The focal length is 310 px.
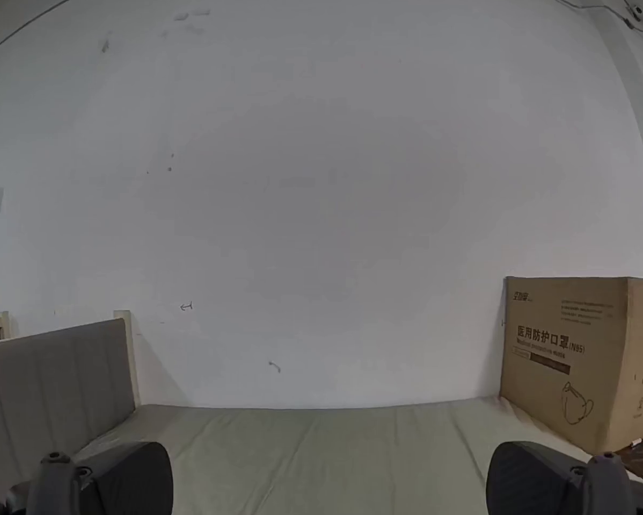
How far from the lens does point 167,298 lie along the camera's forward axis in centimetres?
107.3

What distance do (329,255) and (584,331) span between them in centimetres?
88.4

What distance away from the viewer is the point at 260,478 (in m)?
0.583

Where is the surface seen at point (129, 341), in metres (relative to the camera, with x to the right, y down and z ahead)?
(-0.768, 0.303, 1.026)

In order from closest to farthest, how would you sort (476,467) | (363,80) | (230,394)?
(476,467) < (230,394) < (363,80)

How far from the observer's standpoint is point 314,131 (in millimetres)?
1140

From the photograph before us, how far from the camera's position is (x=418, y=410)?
0.977m

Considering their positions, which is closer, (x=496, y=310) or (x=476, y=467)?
(x=476, y=467)

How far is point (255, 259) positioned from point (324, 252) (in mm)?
253

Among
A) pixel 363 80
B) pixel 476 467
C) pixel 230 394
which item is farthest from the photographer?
pixel 363 80

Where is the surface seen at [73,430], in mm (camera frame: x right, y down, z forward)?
(-732, 461, 592)

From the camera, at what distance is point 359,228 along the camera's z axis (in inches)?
43.70

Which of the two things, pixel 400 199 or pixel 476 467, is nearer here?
pixel 476 467

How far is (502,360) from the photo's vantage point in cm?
107.9

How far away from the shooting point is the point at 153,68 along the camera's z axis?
1.163 meters

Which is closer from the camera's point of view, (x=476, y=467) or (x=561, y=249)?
(x=476, y=467)

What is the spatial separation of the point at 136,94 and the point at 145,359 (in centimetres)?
119.2

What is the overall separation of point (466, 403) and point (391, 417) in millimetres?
322

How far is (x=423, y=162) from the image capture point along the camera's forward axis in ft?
3.730

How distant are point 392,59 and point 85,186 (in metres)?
1.466

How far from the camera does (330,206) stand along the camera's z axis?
111.5 cm

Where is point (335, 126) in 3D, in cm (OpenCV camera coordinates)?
(5.3, -51.7, 114.3)

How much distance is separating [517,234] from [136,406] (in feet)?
5.618
